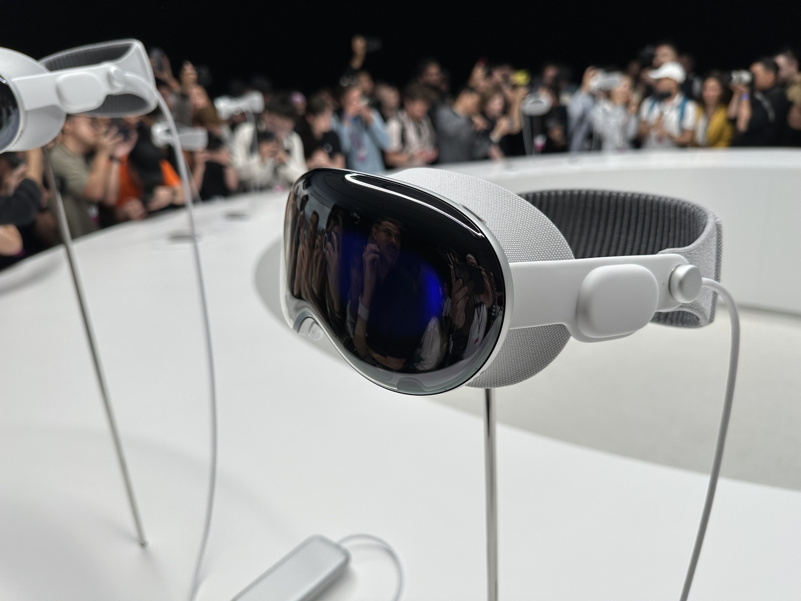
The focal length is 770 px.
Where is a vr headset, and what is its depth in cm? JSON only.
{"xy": [485, 274], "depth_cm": 39.8}
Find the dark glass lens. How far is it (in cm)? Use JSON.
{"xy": [392, 280], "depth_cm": 40.9}
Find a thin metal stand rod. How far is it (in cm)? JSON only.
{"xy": [95, 351], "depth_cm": 55.6}
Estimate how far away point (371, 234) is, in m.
0.409
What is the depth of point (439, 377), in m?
0.411
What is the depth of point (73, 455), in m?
0.632
